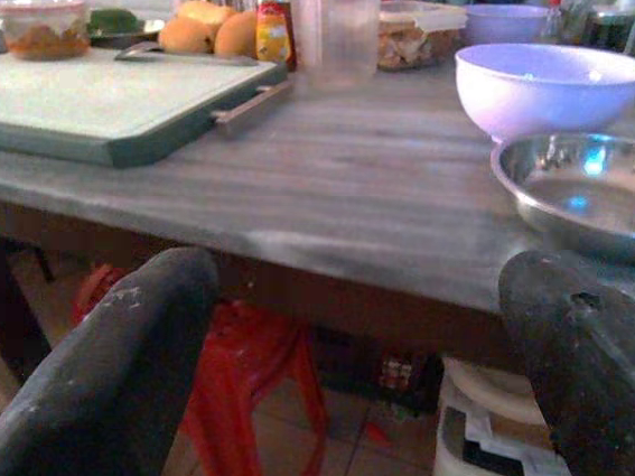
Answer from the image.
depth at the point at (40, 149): 366 mm.
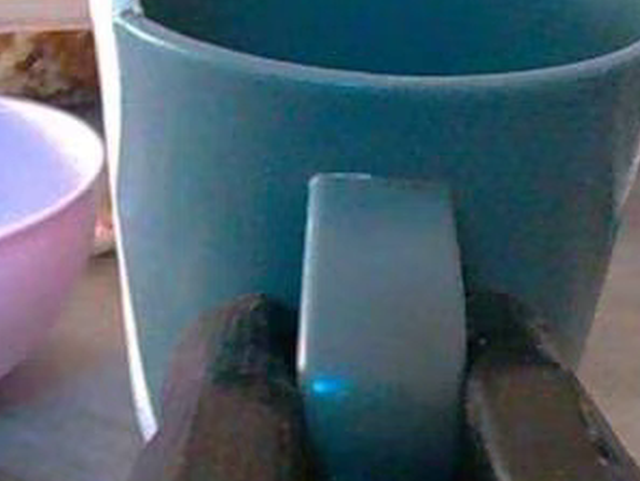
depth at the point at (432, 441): 72 mm.
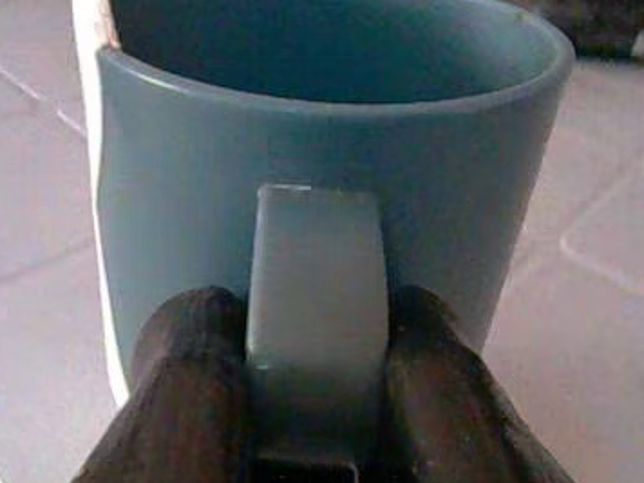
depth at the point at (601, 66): 494 mm.
